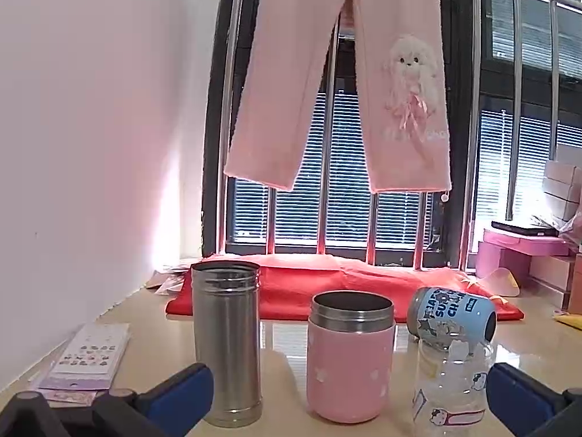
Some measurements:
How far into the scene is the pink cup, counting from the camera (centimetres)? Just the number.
36.8
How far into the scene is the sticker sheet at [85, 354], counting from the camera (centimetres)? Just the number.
46.7
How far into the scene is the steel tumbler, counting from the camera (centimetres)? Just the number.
35.7
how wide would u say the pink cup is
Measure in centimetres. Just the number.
7.8
